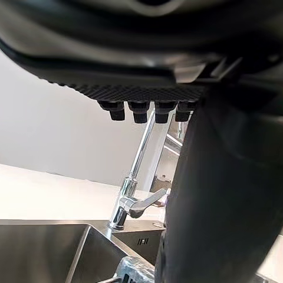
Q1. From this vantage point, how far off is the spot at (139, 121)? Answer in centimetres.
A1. 15.1 centimetres

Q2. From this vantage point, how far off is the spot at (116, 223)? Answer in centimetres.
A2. 43.1 centimetres

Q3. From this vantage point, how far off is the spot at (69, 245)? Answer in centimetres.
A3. 37.2 centimetres

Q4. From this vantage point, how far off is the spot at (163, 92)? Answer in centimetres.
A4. 6.6 centimetres

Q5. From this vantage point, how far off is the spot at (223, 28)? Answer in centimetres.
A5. 4.0 centimetres

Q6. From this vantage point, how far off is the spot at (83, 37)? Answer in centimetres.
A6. 4.5 centimetres

